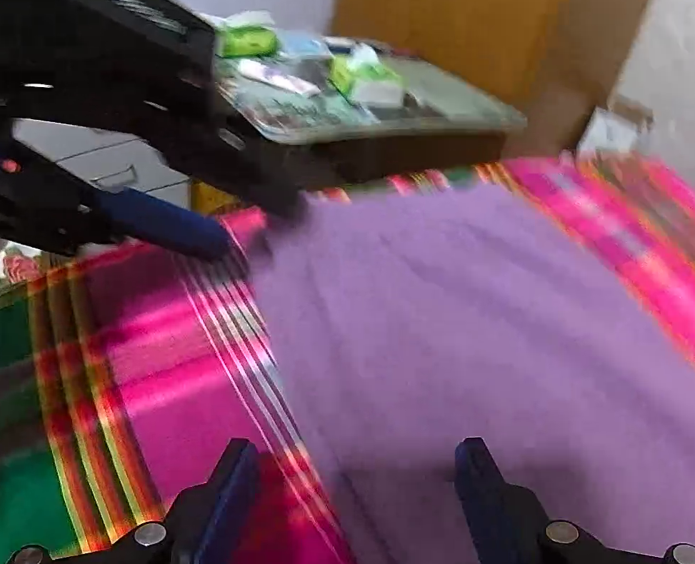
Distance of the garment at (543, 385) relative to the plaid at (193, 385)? around 0.126 m
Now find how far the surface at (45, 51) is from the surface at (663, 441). around 0.247 m
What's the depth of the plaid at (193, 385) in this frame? around 0.140 m
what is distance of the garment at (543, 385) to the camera around 0.149 m
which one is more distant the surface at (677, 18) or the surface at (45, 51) the surface at (677, 18)
